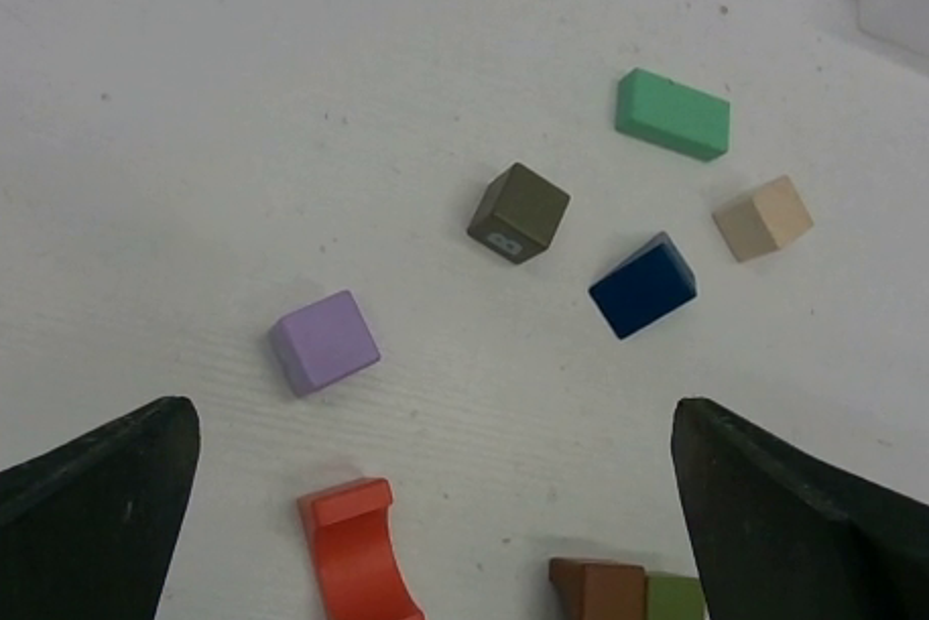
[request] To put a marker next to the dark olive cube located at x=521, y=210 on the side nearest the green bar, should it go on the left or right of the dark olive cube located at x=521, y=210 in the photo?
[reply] right
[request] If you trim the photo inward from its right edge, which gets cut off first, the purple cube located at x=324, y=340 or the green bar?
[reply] the green bar
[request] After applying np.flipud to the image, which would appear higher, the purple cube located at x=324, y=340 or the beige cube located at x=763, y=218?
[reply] the purple cube
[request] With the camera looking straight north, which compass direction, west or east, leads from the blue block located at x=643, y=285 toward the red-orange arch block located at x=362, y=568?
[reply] west
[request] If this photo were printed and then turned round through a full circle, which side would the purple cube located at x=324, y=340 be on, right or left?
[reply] left
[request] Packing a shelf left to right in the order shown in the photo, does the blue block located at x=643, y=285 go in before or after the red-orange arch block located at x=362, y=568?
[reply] after
